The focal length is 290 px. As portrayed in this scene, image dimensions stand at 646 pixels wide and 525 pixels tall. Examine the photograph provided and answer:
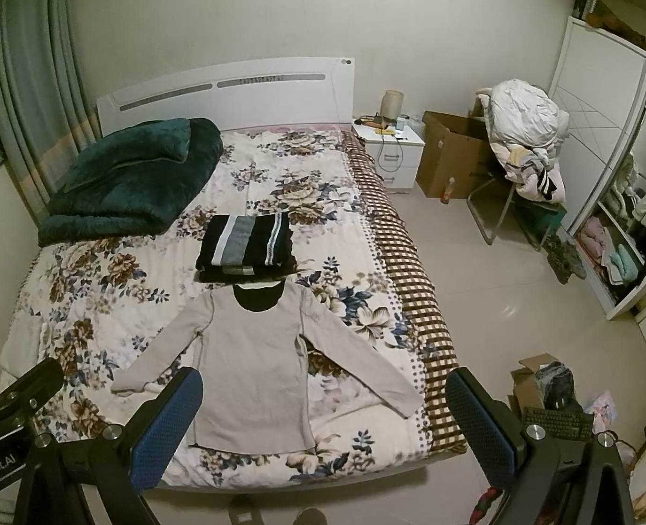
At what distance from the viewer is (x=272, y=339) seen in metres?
0.75

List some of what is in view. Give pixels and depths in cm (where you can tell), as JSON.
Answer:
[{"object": "wardrobe", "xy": [632, 178]}, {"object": "white nightstand", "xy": [390, 152], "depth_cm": 174.2}, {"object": "cardboard box", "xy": [453, 160], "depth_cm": 178.6}]

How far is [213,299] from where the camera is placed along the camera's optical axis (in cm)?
82.6

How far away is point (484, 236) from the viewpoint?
1.82 m

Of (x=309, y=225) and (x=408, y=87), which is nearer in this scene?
(x=309, y=225)

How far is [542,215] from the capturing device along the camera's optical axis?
5.738 feet

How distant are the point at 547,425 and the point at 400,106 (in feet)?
6.75

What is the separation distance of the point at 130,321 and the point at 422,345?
2.904 feet

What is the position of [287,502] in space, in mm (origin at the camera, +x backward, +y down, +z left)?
(-771, 856, 130)

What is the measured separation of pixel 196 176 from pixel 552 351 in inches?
83.27

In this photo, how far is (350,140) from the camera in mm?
1583

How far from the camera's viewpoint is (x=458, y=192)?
201.5cm

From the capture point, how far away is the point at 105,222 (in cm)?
95.3

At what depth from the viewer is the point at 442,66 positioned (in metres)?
1.59

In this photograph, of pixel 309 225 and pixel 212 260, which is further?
pixel 309 225

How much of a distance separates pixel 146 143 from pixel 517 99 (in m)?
2.06

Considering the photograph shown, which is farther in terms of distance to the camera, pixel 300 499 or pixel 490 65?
pixel 490 65

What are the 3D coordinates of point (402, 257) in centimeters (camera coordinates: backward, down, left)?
(-97.0, -1.8, -27.2)
